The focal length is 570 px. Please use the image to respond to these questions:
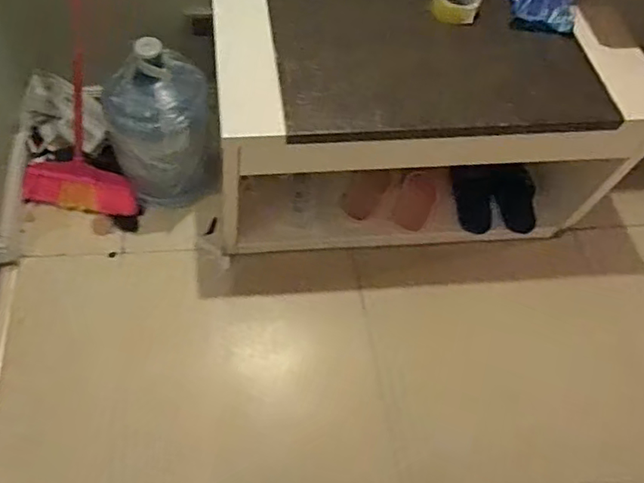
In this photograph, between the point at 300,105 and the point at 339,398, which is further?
the point at 339,398

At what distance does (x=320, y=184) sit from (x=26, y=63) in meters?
0.880

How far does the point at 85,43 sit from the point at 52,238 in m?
0.482

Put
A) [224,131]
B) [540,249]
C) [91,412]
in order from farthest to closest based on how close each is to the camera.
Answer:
1. [540,249]
2. [91,412]
3. [224,131]

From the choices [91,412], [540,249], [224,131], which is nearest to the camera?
[224,131]

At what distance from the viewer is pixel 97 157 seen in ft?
4.522

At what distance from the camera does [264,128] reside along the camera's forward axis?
1040 mm

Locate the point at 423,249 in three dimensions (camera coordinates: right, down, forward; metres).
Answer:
(0.246, 0.012, 1.501)

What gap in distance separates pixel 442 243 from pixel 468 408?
1.272 feet

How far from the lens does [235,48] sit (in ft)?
3.584

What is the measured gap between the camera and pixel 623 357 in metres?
1.460

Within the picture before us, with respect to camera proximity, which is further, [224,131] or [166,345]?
[166,345]

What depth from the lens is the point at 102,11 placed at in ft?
4.023

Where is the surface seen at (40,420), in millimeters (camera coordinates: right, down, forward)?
(-597, 376, 1184)

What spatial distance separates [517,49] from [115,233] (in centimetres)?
100.7

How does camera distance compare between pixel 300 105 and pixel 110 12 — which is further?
pixel 110 12

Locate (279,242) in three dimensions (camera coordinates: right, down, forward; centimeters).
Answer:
(-11.1, -0.3, 143.4)

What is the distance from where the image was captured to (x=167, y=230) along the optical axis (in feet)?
4.619

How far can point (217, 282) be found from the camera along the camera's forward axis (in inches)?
53.93

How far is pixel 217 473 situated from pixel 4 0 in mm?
1218

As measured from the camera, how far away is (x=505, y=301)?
1.408 m

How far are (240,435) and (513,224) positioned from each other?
32.26 inches

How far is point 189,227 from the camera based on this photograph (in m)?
1.423
